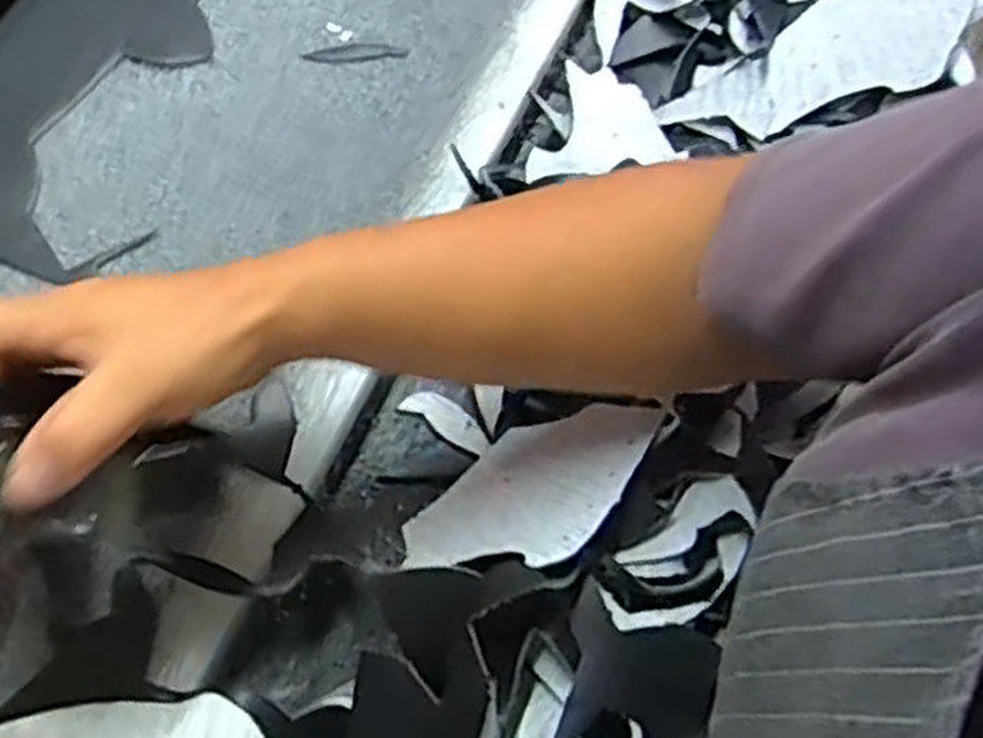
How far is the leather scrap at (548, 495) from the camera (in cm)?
46.7
